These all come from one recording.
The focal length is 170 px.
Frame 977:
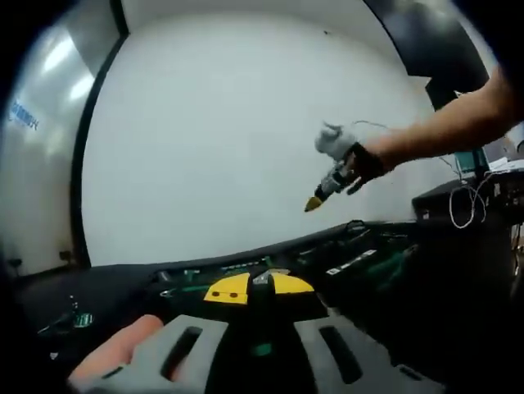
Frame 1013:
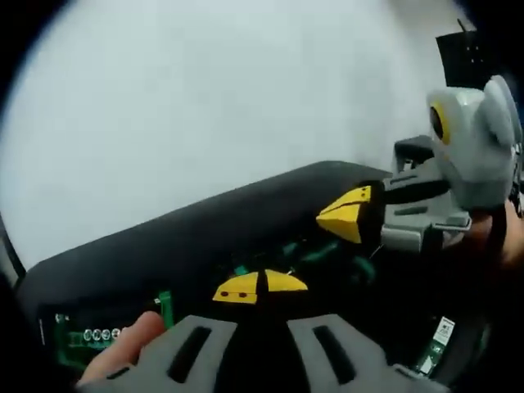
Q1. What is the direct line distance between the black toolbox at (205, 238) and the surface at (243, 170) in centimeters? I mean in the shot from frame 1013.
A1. 23.1

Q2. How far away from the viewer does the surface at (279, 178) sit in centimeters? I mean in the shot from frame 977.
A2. 67.6

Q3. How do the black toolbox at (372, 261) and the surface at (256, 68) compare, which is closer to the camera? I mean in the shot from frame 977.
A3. black toolbox at (372, 261)

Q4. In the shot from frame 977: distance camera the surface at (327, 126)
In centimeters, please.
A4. 28.7

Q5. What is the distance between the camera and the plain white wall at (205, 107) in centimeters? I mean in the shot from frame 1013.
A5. 31.5

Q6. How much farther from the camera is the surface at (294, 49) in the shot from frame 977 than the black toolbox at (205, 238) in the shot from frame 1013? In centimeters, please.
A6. 60.7

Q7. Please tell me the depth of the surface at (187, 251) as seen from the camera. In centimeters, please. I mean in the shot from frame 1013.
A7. 17.7

